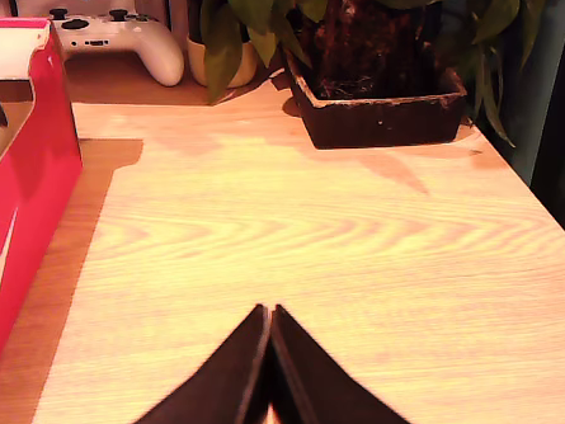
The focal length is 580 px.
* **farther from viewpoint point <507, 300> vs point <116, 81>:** point <116, 81>
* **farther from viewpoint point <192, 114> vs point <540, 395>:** point <192, 114>
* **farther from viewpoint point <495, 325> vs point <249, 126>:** point <249, 126>
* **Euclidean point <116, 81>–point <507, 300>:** 0.405 metres
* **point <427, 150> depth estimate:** 0.460 metres
